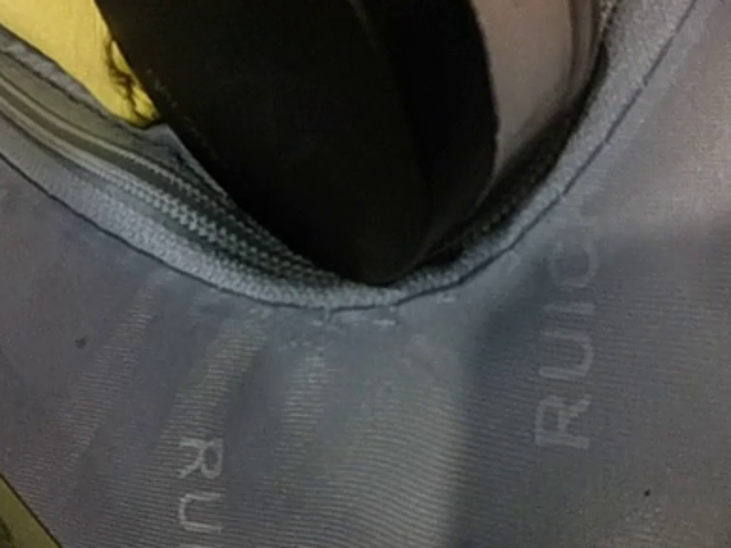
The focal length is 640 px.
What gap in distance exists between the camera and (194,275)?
114 millimetres

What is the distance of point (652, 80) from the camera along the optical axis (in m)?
0.098

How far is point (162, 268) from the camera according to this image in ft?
0.385

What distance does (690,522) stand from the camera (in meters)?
0.075

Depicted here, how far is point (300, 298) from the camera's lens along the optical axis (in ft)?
0.350

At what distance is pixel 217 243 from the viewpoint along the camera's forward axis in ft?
0.365

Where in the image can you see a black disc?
[298, 46]

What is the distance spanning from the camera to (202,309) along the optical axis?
11.3 centimetres

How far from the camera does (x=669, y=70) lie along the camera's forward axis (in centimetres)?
9.8
